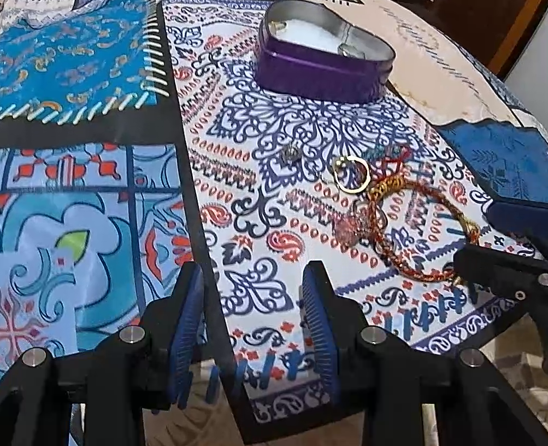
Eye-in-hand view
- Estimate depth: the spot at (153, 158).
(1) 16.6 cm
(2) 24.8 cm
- 1
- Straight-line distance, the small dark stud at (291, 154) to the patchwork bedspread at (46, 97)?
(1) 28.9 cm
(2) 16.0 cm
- 2
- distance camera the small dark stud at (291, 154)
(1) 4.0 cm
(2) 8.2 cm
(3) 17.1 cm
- 3
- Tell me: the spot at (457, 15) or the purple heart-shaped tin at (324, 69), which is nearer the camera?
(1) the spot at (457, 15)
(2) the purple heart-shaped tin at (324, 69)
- 2
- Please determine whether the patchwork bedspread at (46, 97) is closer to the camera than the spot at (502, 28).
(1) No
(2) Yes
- 2
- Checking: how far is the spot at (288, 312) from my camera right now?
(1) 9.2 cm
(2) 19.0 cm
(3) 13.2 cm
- 3
